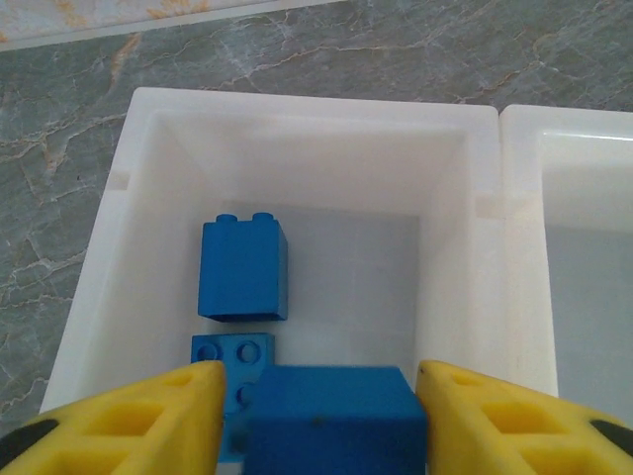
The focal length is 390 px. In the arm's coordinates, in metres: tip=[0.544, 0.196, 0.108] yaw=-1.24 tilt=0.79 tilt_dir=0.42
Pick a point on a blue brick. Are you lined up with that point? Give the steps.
Blue brick: pixel (336, 426)
Spot straight below the gripper: (322, 379)
Offset right in the image ≈ 0.004 m
Offset up in the image ≈ -0.009 m
Image right, in the arm's axes = (cos(yaw), sin(yaw)) = (cos(-1.24), sin(-1.24)) = (0.325, -0.946)
Image up, in the arm's axes = (-sin(yaw), cos(yaw)) = (0.946, 0.325)
Move = offset right · image right + offset up · image up = 0.004 · (0.325, -0.946) + (-0.009) · (0.946, 0.325) = (-0.007, -0.007) m
New position = tip + move = (0.544, 0.196) + (-0.007, -0.007) = (0.537, 0.189) m
Distance to move = √((-0.007)² + (-0.007)²) = 0.010 m
Lined up (within 0.02 m)? 0.010 < 0.02, so yes
